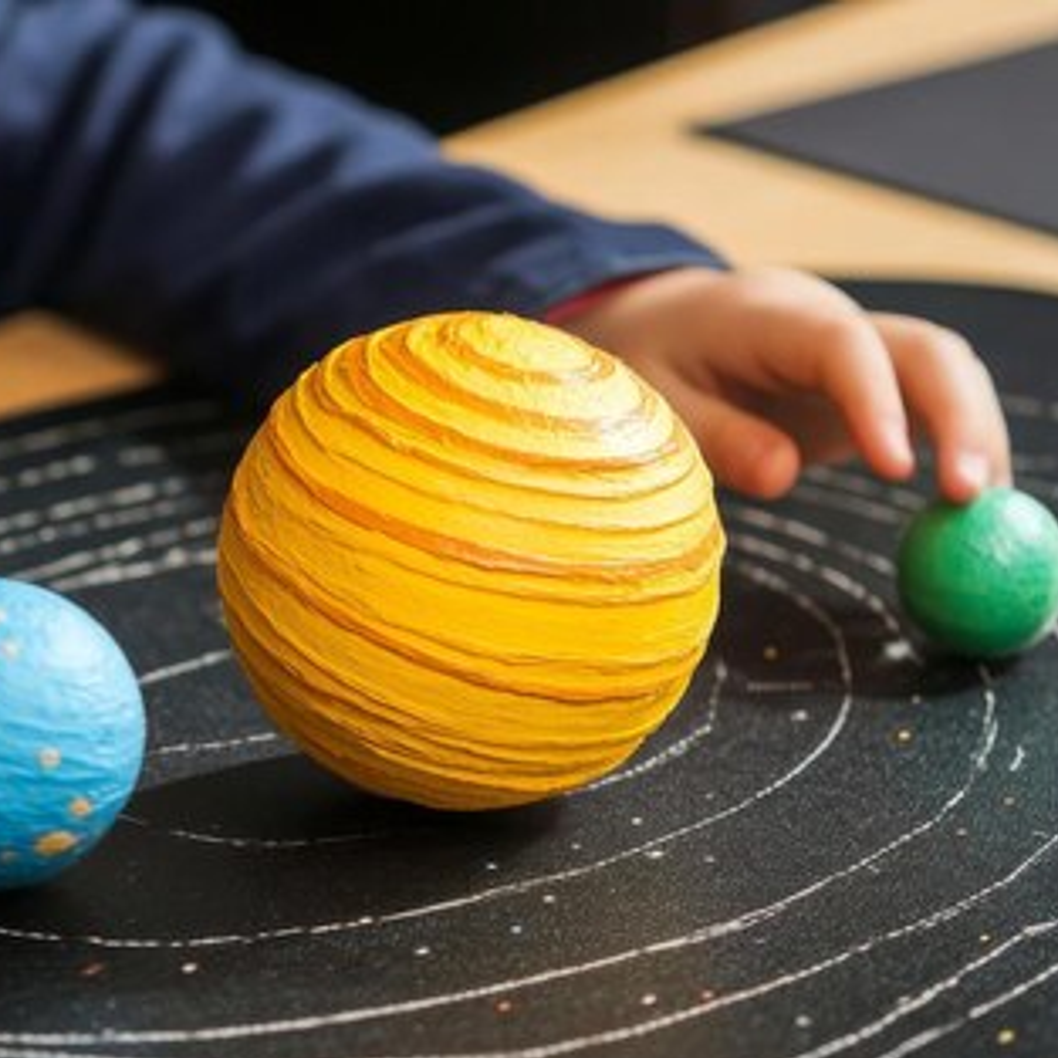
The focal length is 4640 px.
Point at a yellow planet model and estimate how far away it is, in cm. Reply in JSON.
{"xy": [471, 559], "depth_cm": 103.2}
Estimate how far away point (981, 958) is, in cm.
103.5
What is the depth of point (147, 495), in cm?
130.3
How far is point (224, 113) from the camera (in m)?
1.493
